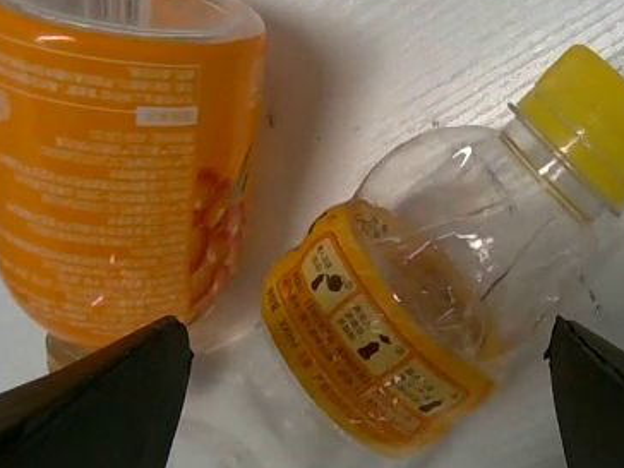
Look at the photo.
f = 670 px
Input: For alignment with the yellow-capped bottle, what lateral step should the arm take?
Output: right: 0.3 inches
